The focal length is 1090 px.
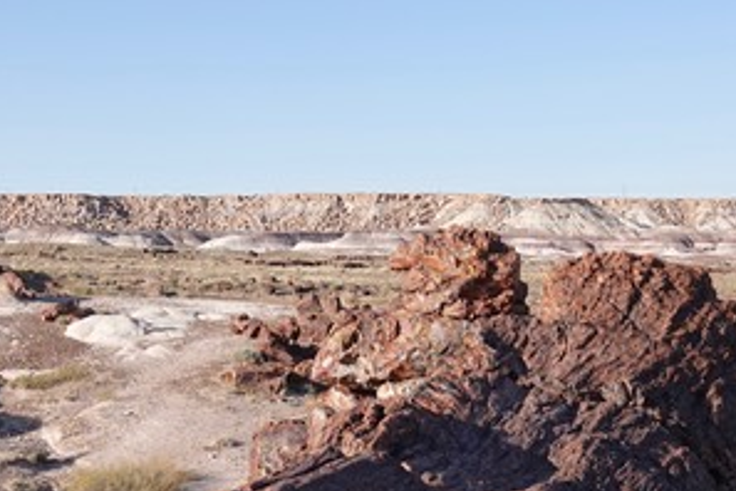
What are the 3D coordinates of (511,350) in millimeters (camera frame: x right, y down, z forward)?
(1272, 973, 10372)

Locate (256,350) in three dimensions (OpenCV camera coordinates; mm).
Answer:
(-2914, 2754, 28283)

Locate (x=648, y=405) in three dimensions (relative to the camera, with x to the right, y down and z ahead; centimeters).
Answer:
(235, 138, 994)

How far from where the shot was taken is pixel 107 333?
31.7 metres

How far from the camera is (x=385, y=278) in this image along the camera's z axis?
61.8 m

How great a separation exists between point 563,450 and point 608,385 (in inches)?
49.4

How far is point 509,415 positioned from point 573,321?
68.6 inches

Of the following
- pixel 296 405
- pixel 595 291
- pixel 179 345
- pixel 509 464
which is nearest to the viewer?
pixel 509 464

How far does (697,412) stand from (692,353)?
2.04 feet

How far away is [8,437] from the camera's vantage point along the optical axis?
22.1 metres

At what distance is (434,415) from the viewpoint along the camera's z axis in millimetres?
9034

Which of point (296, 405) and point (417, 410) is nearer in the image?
point (417, 410)

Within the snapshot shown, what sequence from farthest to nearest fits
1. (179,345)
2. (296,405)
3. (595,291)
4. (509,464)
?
(179,345) → (296,405) → (595,291) → (509,464)

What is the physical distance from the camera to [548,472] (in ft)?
28.3

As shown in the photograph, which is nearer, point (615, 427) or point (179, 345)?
point (615, 427)

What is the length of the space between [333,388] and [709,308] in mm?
3797

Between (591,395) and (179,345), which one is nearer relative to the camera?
(591,395)

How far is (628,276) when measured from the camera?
11.2 metres

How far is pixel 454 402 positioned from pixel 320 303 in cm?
2270

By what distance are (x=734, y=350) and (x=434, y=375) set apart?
9.61 ft

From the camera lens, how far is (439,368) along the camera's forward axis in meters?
10.4

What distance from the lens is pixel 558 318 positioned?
10877 mm

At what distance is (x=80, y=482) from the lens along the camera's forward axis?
1763 centimetres
